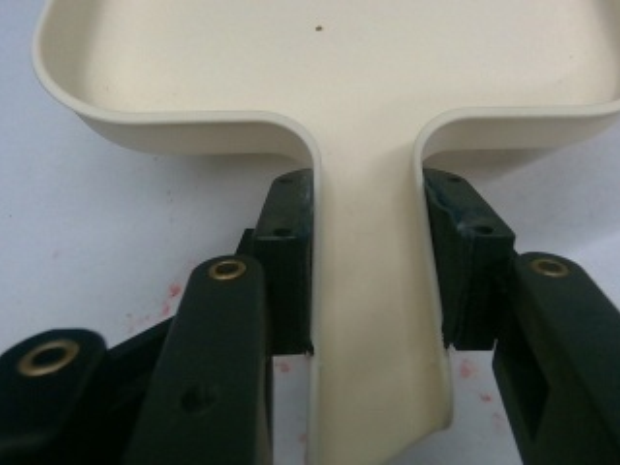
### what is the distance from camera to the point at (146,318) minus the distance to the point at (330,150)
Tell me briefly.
Looks like 0.036 m.

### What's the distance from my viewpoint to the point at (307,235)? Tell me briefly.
It's about 0.076 m away.

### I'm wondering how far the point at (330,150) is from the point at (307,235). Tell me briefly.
That's roughly 0.042 m.

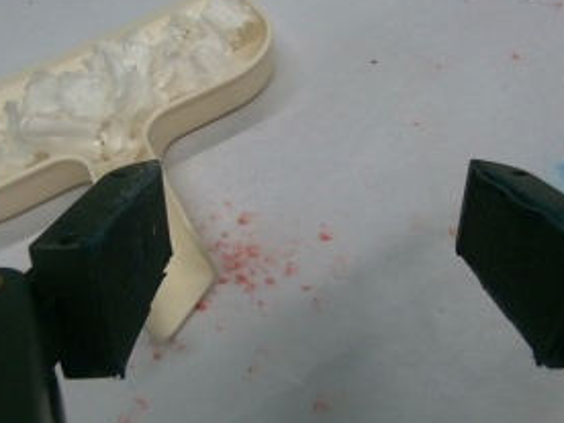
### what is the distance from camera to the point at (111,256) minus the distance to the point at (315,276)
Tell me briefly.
Looks like -0.072 m.

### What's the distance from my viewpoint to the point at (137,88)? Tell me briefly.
It's about 0.185 m away.

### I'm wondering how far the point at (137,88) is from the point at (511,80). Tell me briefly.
That's roughly 0.160 m.

